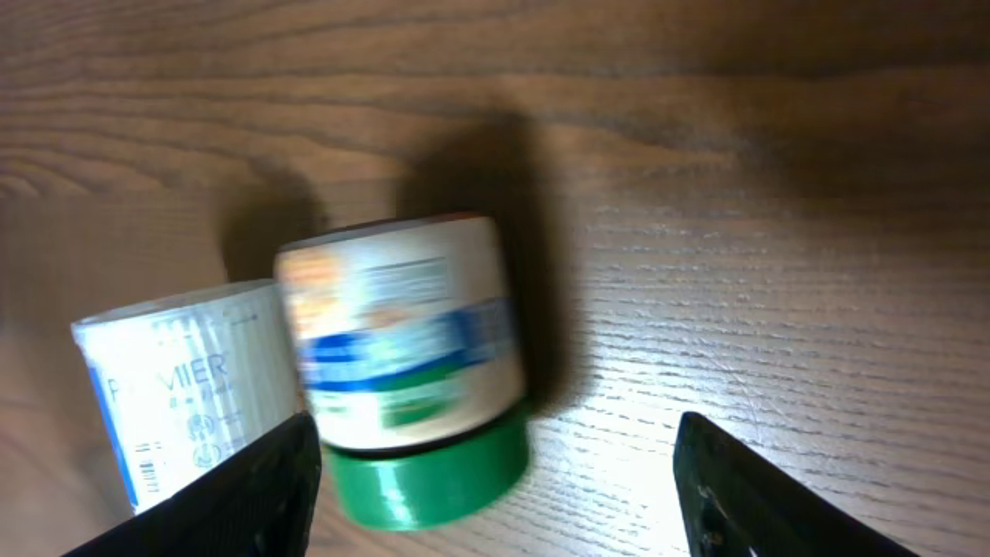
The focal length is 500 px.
> What lateral and vertical jog brings the TCP onto the line toward the small barcode at x=146, y=464?
Lining up the fingers on the small barcode at x=146, y=464 means moving them 0.127 metres left and 0.068 metres down.
> Project the fingertip-to-small barcode at x=146, y=464 vector onto the approach axis: how long is it?
The approach depth from the fingertips to the small barcode at x=146, y=464 is about 0.065 metres.
